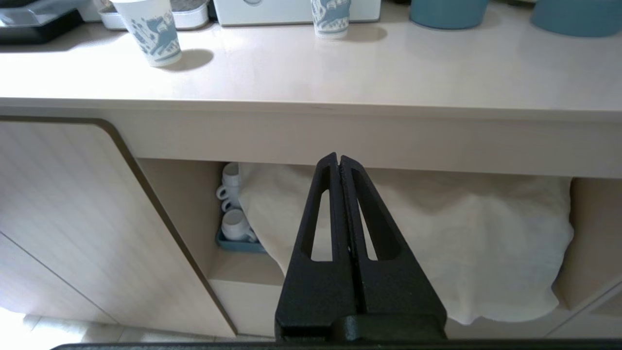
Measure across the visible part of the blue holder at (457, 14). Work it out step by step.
Physical span ≈ 11.2 cm
Edges: (410, 14), (484, 14)
Apparent span = 484 − 410 = 74 px
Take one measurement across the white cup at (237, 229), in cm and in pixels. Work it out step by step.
Physical span ≈ 7.9 cm
Edges: (227, 212), (243, 240)
Apparent span = √((243 − 227)² + (240 − 212)²) = 32 px
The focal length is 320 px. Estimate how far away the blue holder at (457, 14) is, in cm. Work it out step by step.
Depth = focal length × physical span / apparent span = 320 × 11.2 / 74 = 48.4 cm
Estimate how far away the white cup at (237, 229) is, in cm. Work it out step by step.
Depth = focal length × physical span / apparent span = 320 × 7.9 / 32 = 79.0 cm
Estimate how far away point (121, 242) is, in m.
0.642
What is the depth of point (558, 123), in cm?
34.8
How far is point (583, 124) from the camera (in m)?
0.345
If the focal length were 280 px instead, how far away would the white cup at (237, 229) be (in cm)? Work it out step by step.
Depth = focal length × physical span / apparent span = 280 × 7.9 / 32 = 69.1 cm
